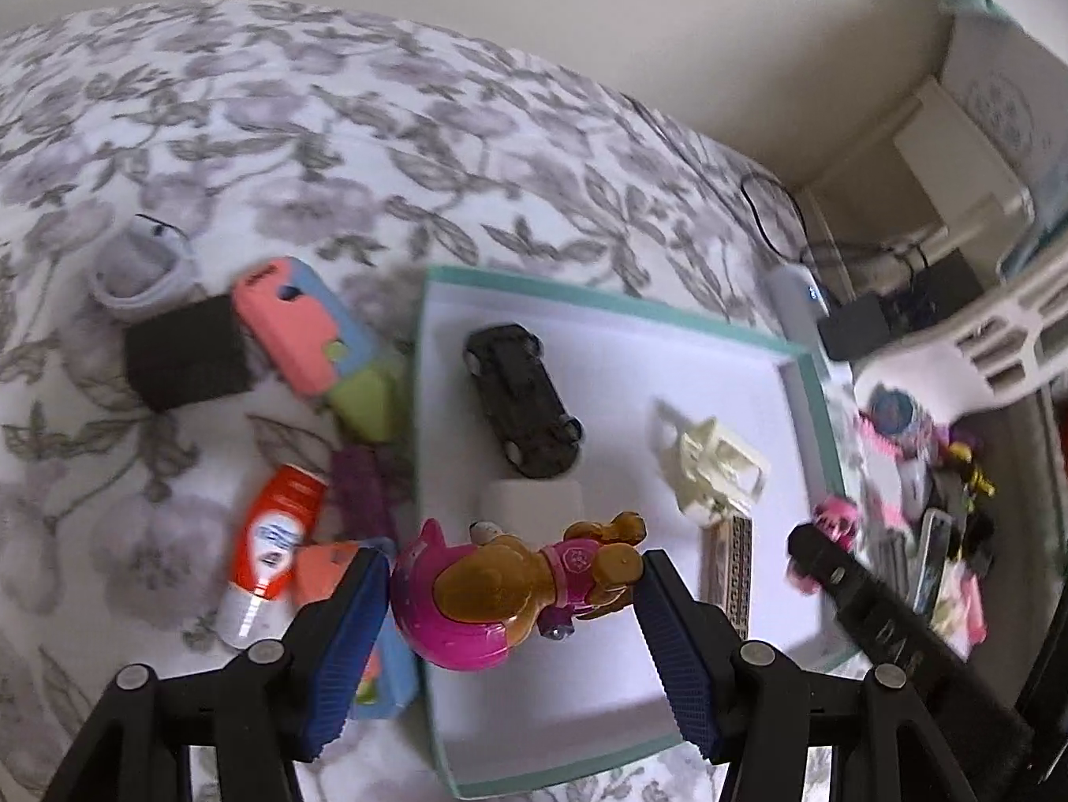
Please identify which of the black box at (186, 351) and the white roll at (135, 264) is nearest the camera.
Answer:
The black box sits closer.
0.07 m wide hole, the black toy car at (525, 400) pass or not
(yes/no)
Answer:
yes
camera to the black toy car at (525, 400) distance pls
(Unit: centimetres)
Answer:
It's about 21.1 cm away.
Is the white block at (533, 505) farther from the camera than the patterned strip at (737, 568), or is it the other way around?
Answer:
That would be the patterned strip.
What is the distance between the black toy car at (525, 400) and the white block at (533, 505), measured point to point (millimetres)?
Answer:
Around 47 mm.
